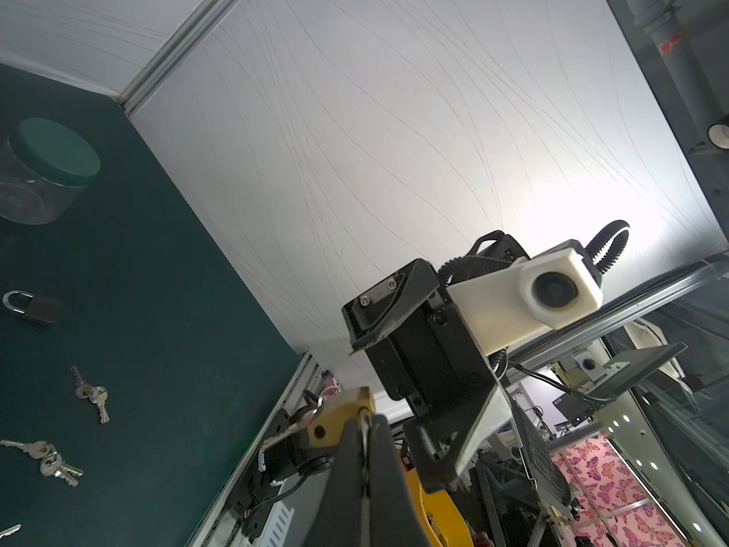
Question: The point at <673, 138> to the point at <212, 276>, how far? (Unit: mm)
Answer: approx. 987 mm

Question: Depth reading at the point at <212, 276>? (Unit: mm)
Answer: approx. 658 mm

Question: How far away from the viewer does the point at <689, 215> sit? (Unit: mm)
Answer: approx. 645 mm

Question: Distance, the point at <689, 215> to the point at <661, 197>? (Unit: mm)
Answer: approx. 68 mm

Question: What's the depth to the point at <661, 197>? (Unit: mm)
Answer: approx. 644 mm

